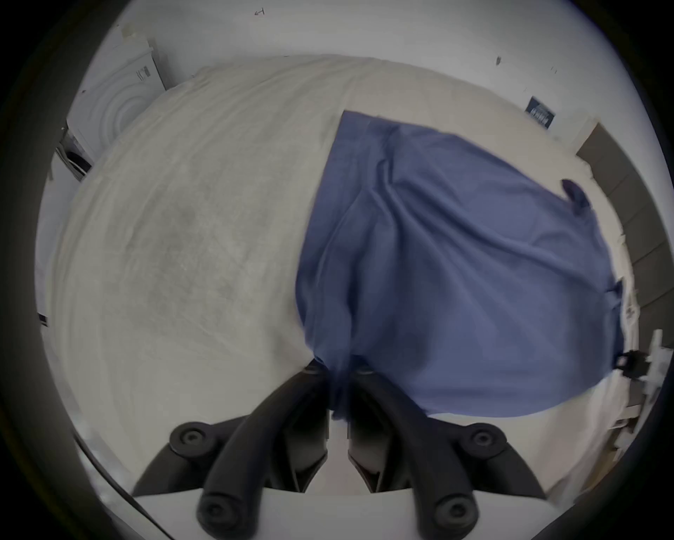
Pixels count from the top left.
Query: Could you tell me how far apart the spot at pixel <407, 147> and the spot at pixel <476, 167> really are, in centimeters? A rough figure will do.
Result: Approx. 9 centimeters
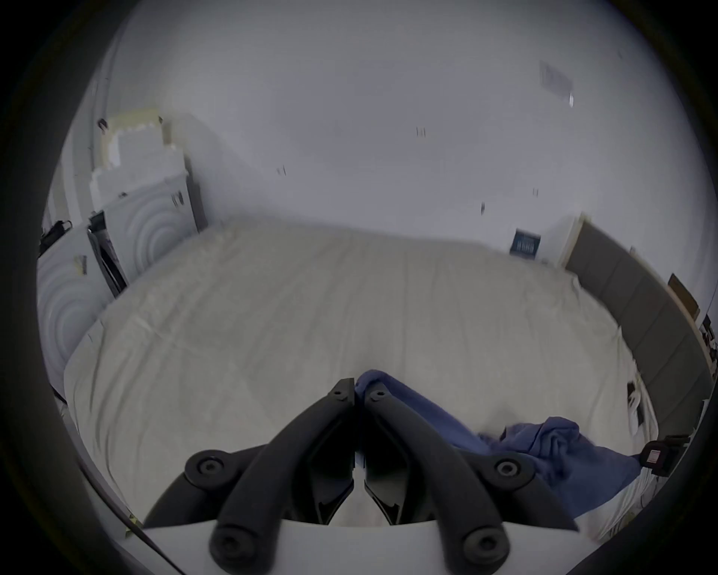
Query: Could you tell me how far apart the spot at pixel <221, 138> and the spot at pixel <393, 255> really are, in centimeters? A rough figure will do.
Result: Approx. 113 centimeters
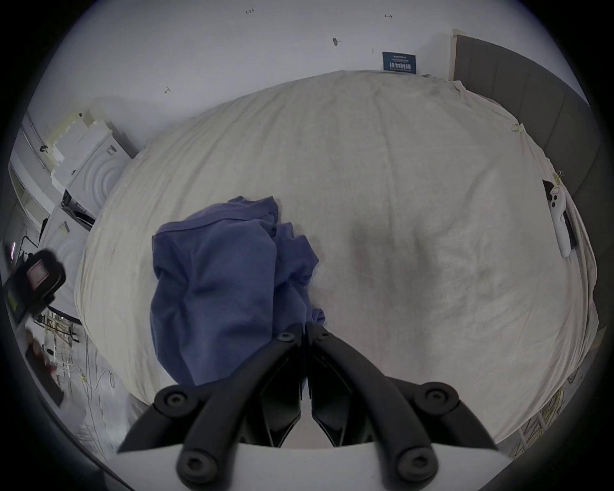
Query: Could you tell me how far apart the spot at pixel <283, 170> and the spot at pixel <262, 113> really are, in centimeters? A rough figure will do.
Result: Approx. 32 centimeters
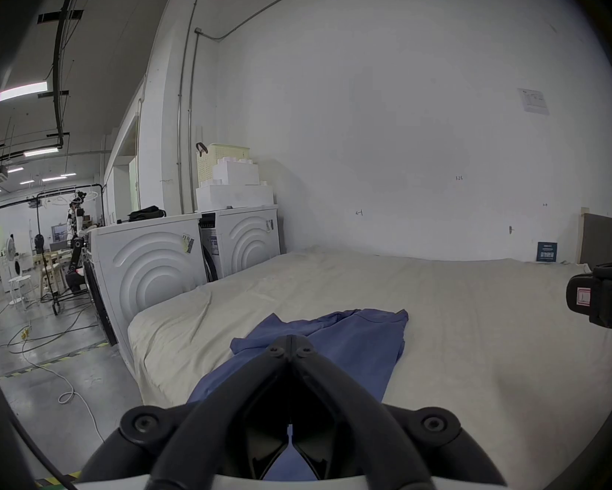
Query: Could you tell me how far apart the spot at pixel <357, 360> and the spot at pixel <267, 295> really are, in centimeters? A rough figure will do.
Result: Approx. 46 centimeters
